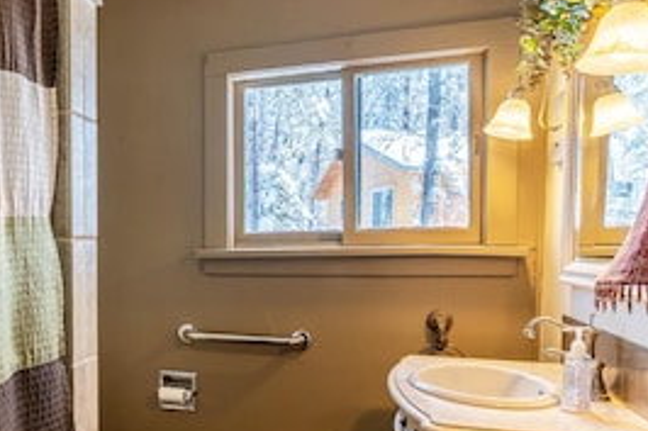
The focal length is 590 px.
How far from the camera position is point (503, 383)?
1.89 metres

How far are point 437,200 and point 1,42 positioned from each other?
1652mm

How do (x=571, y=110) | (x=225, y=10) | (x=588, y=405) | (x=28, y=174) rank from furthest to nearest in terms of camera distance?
1. (x=225, y=10)
2. (x=571, y=110)
3. (x=588, y=405)
4. (x=28, y=174)

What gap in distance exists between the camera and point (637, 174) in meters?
1.60

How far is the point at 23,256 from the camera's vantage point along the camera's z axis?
1.02 m

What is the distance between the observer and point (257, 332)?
2257mm

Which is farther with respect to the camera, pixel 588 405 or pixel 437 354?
pixel 437 354

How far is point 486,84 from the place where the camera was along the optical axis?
2.26m

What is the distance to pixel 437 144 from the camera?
2.32m

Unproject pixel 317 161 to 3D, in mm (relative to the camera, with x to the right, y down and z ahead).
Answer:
(-52, -202, 2364)

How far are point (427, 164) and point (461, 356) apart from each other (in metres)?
0.68

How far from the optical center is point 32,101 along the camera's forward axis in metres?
1.07

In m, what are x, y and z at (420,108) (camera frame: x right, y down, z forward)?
(0.30, -0.37, 2.31)

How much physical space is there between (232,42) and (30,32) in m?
1.28

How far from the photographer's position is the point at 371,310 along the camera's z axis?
88.2 inches

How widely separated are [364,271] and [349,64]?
75 centimetres

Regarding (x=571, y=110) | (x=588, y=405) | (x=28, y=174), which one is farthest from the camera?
(x=571, y=110)

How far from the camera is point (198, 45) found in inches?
91.1

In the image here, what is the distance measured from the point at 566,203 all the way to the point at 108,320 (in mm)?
1626

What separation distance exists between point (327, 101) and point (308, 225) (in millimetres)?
474

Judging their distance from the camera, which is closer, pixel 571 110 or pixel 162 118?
pixel 571 110

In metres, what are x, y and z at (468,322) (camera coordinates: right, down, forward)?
(0.45, 0.37, 2.23)

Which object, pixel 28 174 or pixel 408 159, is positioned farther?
pixel 408 159
